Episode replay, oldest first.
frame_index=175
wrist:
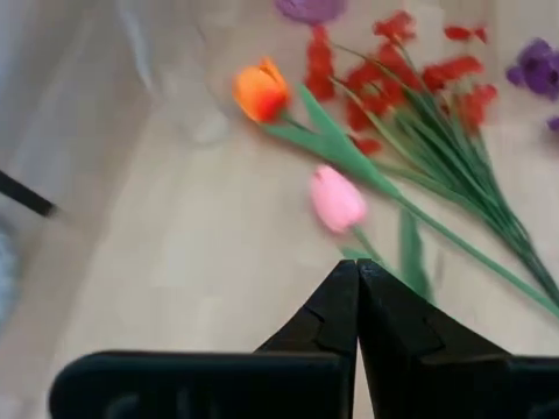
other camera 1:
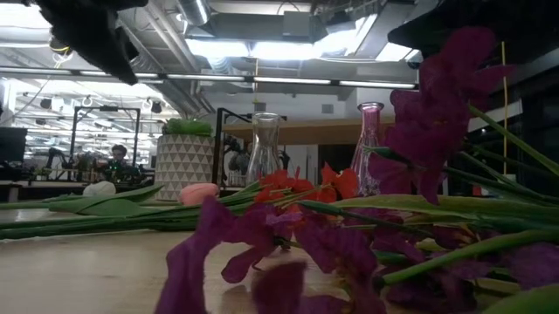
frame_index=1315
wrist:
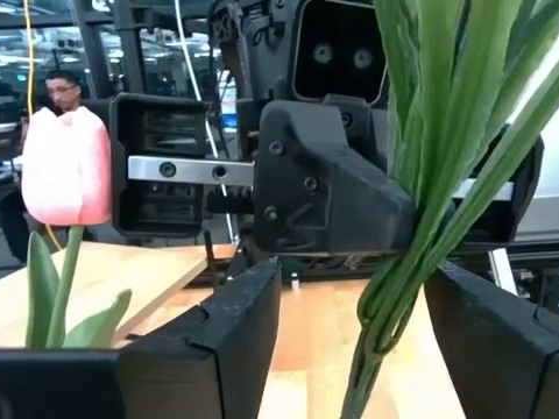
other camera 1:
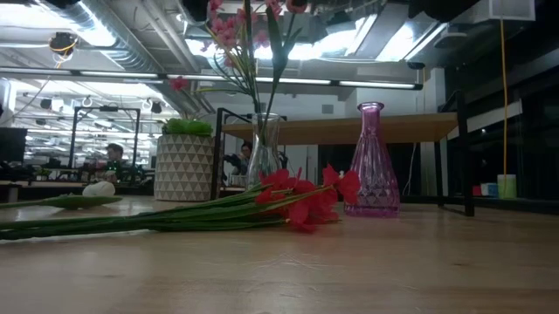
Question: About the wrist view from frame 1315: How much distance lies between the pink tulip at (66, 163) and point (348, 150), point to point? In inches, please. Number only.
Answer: 4.1

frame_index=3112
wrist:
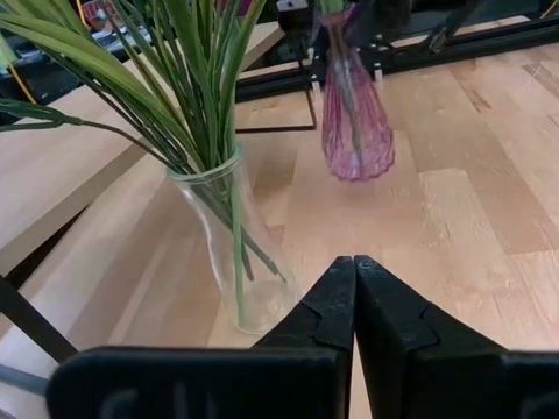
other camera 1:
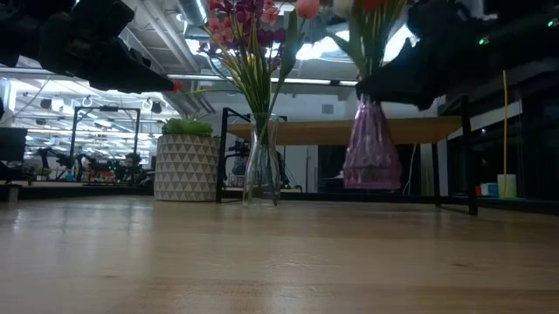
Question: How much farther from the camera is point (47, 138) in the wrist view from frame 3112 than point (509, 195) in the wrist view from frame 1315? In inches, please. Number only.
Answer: 5.6

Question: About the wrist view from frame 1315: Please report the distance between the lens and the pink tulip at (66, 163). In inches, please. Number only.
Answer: 5.7

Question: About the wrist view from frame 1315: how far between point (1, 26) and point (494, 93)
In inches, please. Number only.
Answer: 151.4

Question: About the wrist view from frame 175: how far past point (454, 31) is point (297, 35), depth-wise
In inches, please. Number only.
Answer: 2.3

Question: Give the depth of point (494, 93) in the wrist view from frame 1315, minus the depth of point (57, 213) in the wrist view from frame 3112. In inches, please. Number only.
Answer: -5.5

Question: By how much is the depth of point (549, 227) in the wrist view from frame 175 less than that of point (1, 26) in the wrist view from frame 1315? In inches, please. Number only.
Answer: 107.8

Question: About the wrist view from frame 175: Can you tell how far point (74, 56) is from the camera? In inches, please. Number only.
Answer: 13.5

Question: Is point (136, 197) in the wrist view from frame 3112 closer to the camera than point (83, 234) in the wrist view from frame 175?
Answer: Nope.

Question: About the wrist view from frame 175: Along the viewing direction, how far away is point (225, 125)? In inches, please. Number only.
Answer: 11.9

